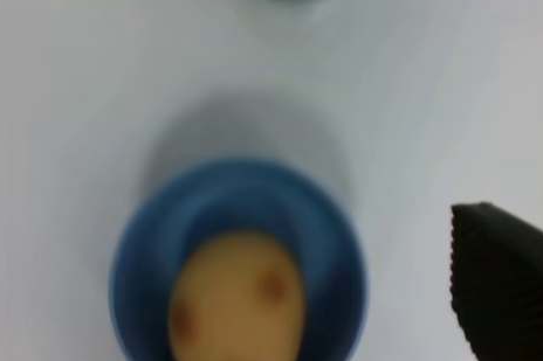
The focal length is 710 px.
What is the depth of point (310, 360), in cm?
35.5
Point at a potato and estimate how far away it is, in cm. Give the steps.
Pixel: (238, 306)
Opposite edges: (169, 307), (304, 307)
Size in pixels = 304 − 169 = 135 px
Real size ≈ 6.3 cm
Distance = focal length × real size / size in pixels = 710 × 6.3 / 135 = 33.1 cm
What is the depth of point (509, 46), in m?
0.372
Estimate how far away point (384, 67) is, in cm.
38.0
